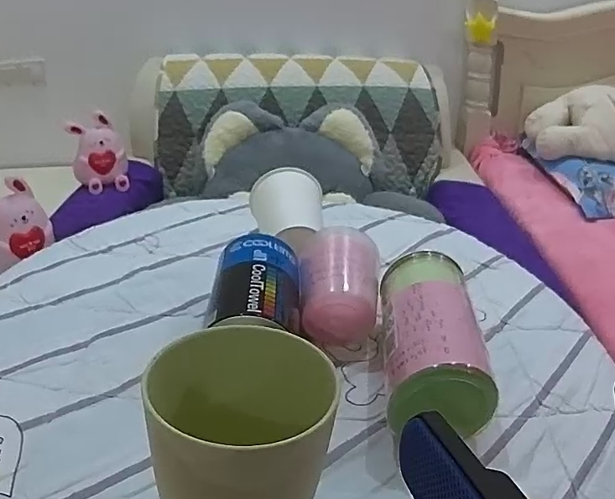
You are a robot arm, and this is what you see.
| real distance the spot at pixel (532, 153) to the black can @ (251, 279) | 1070 mm |
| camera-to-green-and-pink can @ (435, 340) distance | 278 mm |
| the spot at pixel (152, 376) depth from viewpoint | 192 mm |
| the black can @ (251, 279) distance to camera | 331 mm |
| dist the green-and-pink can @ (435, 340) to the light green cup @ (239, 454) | 151 mm |
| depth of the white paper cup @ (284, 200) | 458 mm |
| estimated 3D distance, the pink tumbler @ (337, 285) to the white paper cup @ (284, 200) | 132 mm |
